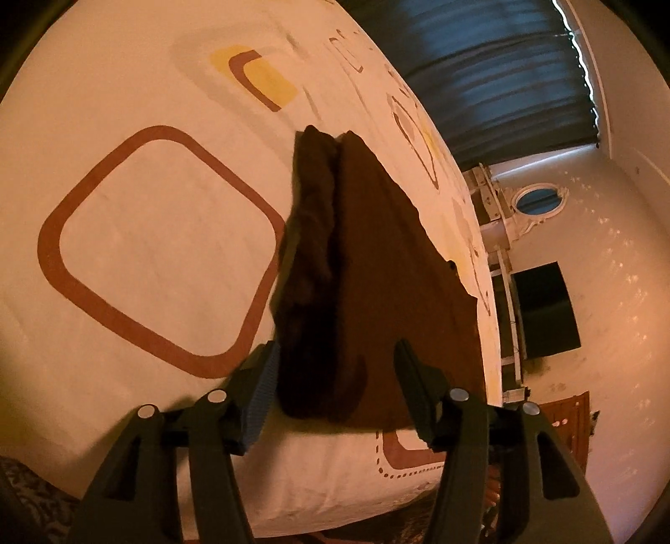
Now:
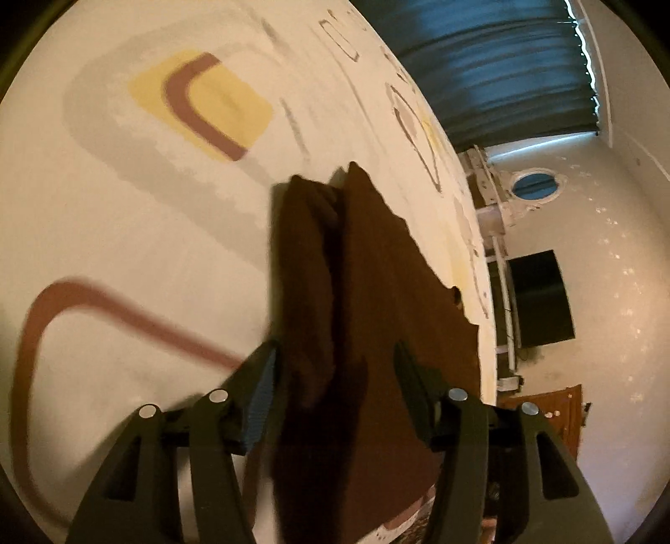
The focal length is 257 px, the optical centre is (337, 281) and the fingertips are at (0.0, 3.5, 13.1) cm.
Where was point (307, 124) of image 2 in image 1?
[321, 105]
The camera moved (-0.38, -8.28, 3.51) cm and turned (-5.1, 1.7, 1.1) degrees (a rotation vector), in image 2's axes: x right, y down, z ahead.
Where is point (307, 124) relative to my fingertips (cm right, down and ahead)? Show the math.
Same point in image 1: (321, 105)
Lens distortion: too large to triangulate
Estimated depth ~ 17.0 cm
Right of the camera ~ -2.3 cm
Down from the camera ~ -12.0 cm
From the fingertips = (right, down, depth) - fingertips = (-2.3, -12.0, 17.0) - (0.0, 3.5, 13.1) = (-2.3, -15.5, 3.9) cm
Would the fingertips close on that exact spot? no
